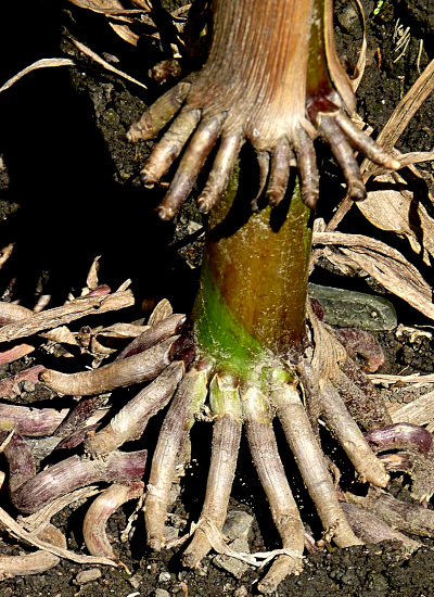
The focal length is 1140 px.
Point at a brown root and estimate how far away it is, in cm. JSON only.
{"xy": [218, 467], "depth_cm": 31.3}
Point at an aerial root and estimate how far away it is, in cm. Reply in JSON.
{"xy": [273, 484], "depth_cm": 31.3}
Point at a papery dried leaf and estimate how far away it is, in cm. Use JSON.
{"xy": [104, 62], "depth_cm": 33.7}
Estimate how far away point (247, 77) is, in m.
0.274
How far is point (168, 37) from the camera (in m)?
0.335
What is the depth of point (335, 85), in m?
0.272
